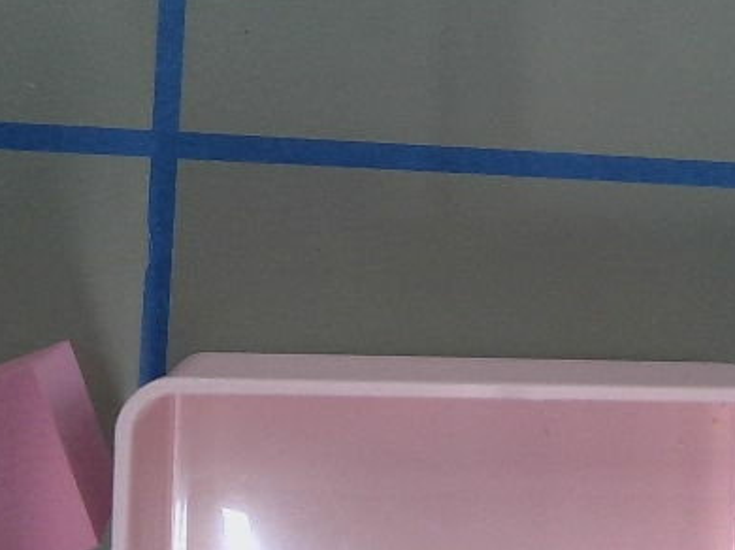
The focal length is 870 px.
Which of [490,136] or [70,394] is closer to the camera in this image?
[70,394]

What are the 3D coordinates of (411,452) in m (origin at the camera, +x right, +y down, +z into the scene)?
(0.016, 0.068, 0.338)

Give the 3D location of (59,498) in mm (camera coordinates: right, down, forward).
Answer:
(-93, 68, 260)

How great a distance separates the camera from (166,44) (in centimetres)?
31.2

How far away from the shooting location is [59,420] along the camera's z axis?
0.264 metres

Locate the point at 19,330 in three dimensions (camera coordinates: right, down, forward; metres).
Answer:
(-0.128, 0.021, 0.312)

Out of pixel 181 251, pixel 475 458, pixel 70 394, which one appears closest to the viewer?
pixel 70 394

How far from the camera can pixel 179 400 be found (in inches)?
12.70

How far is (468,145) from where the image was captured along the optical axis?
1.097 ft

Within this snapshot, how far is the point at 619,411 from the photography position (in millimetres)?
350

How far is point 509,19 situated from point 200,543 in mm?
230

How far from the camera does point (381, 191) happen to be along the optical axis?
33.0 centimetres

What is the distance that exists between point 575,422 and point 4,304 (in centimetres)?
22.1

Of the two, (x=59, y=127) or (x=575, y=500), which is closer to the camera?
(x=59, y=127)

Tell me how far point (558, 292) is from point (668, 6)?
0.119 metres

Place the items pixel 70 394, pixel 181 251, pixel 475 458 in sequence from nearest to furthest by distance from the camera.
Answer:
pixel 70 394 < pixel 181 251 < pixel 475 458

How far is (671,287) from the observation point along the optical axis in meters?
0.352

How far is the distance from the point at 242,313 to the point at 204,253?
1.05 inches

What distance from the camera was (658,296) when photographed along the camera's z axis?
0.352 m

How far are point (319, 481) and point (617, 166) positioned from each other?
0.167 m

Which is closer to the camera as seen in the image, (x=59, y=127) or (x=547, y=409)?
(x=59, y=127)

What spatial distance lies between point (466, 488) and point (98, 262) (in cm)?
16.4

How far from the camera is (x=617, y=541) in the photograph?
1.162 feet
